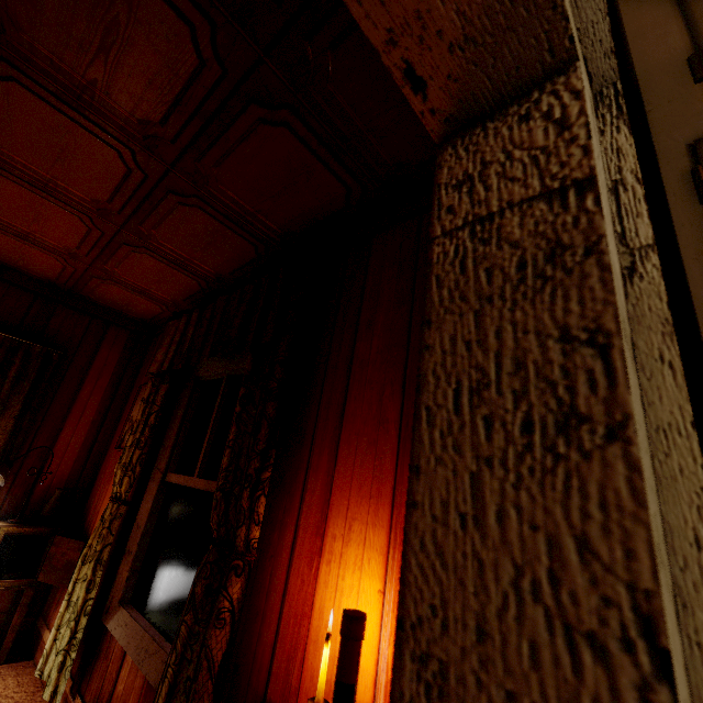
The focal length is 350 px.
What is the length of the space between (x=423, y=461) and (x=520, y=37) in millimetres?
585

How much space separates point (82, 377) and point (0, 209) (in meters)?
1.66

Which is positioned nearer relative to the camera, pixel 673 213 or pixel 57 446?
pixel 673 213

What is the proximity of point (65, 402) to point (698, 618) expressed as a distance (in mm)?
4292

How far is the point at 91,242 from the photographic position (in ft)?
8.46

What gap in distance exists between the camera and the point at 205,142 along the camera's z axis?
165cm

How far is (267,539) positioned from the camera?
151 cm

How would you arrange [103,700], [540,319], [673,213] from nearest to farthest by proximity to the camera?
[540,319] → [673,213] → [103,700]

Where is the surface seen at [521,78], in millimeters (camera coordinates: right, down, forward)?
(255, -410, 527)

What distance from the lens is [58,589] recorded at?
2.90m

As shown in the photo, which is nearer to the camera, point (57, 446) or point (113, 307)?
point (57, 446)

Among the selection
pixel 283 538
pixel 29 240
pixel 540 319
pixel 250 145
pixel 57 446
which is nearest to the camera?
pixel 540 319

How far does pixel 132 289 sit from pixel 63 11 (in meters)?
2.26

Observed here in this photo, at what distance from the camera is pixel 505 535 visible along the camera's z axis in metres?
0.33

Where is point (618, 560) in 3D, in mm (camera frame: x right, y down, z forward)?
(210, 164, 276)

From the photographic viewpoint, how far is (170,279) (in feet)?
9.56

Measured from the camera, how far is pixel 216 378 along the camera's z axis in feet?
8.30

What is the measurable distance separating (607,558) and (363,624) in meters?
0.57

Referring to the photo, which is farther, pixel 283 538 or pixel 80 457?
pixel 80 457

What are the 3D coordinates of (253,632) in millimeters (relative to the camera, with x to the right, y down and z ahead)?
(-383, 1093, 1369)

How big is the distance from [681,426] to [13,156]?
9.59ft

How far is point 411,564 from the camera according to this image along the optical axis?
382 mm

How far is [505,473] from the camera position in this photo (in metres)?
0.35
